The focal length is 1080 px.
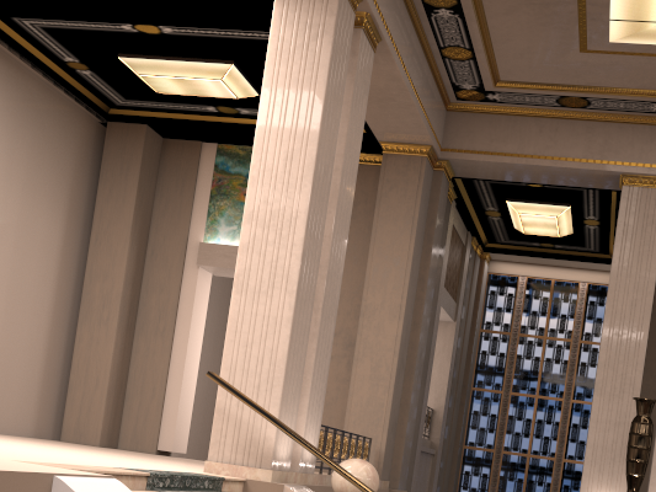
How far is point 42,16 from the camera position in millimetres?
14671

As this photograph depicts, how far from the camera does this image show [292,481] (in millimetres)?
11655

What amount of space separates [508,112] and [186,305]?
20.2 feet

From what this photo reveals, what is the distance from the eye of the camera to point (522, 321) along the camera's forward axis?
24458 millimetres

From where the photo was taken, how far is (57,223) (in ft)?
58.5

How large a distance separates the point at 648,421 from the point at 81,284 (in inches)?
378

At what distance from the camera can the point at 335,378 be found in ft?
57.9

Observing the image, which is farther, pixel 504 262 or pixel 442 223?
pixel 504 262

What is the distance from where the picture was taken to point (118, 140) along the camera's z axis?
18.7 metres

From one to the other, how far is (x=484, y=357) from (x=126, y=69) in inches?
445

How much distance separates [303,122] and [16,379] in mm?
7621

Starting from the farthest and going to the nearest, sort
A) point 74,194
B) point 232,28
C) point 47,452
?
point 74,194, point 232,28, point 47,452

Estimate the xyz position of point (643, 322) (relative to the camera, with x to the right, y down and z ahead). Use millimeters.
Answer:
(4864, 1164, 16656)

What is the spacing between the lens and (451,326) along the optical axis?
22.2m

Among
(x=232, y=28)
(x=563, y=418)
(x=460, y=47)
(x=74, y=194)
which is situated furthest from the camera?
(x=563, y=418)

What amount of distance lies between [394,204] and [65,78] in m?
5.34

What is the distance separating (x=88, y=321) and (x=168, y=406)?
1.91 m

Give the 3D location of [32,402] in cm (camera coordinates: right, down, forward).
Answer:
(-472, 249, 1732)

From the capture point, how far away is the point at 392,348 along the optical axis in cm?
1680

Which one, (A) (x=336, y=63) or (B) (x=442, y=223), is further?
(B) (x=442, y=223)

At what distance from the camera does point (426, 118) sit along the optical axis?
648 inches

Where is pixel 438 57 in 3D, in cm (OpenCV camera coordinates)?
(160, -266, 1624)

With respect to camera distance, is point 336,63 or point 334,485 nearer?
point 334,485
